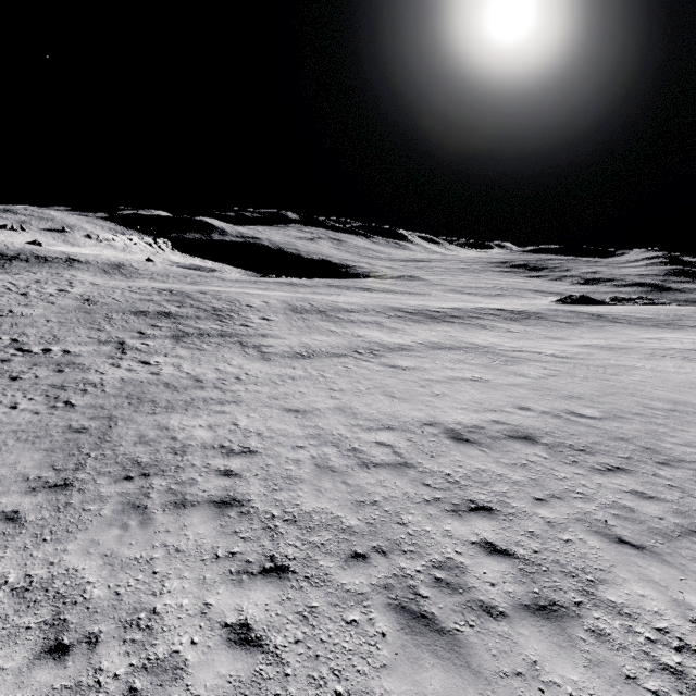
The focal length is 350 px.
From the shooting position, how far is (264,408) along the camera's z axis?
12.5 meters

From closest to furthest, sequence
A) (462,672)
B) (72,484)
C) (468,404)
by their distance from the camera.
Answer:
(462,672) < (72,484) < (468,404)

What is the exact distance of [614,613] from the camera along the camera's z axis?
4.83 m

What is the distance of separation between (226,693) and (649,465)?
1004 centimetres

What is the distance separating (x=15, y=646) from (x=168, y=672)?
2.14m

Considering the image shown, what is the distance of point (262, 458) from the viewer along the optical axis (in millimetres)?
9039

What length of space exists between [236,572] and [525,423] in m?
9.41

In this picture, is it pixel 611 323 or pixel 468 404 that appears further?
pixel 611 323

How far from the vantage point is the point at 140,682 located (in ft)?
13.3

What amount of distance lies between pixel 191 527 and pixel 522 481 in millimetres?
7082

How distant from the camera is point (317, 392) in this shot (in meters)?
14.3

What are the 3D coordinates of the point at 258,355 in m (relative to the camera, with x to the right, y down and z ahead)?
(-5.19, 0.41, 20.14)

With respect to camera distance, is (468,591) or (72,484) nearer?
(468,591)

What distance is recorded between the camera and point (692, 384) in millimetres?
15555

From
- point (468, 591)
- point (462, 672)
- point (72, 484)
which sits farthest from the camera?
point (72, 484)

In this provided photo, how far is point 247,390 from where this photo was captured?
1439 centimetres

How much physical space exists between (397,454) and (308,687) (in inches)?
222

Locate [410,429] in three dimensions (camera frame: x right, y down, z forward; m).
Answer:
(1.94, 2.51, 10.77)

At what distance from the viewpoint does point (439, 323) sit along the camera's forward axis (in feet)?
111

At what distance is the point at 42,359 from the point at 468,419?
20.1 m

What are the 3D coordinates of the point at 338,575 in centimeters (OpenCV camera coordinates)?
(-15, 358, 546)

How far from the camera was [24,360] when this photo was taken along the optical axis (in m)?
17.0

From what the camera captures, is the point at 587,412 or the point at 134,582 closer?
the point at 134,582
